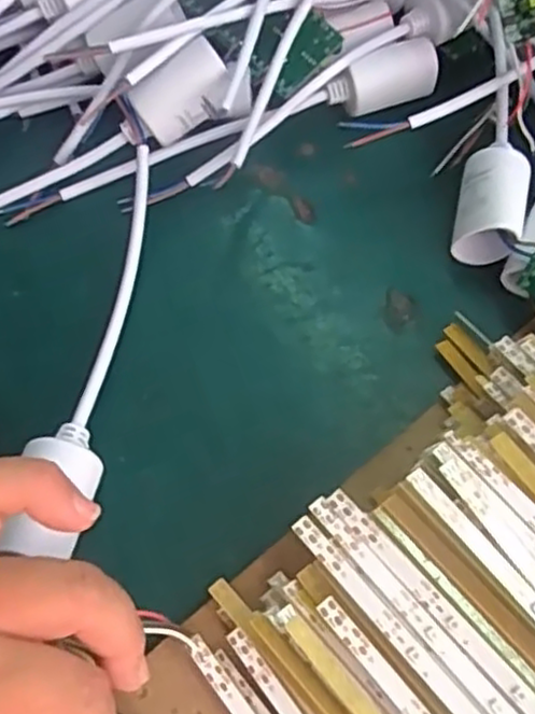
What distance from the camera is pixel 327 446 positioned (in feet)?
0.924

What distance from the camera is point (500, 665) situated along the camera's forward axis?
204 millimetres

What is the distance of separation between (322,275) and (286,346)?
0.124 ft

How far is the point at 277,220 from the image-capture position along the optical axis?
1.103ft

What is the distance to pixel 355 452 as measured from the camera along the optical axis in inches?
11.00

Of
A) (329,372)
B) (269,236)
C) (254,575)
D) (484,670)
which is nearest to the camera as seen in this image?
(484,670)

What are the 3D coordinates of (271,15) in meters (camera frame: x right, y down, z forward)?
(0.002, -0.152, 0.340)

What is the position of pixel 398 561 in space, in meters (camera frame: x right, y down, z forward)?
(0.039, 0.061, 0.219)

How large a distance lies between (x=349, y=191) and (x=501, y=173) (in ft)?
0.232

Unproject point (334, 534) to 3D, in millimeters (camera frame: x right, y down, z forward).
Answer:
(21, 55, 226)

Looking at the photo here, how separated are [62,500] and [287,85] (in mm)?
222

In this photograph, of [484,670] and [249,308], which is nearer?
[484,670]

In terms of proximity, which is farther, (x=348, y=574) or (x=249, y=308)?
(x=249, y=308)

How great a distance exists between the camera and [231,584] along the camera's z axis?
0.252 m

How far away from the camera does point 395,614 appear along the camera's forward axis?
21.4 cm

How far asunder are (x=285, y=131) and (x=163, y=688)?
0.246m

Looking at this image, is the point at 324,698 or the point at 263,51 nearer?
the point at 324,698

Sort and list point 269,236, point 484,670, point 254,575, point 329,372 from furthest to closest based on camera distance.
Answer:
1. point 269,236
2. point 329,372
3. point 254,575
4. point 484,670

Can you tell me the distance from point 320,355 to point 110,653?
0.142 meters

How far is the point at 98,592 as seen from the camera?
0.653 ft

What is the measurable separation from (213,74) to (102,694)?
0.813 feet

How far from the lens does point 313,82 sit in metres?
0.345

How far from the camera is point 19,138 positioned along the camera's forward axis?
1.266 feet
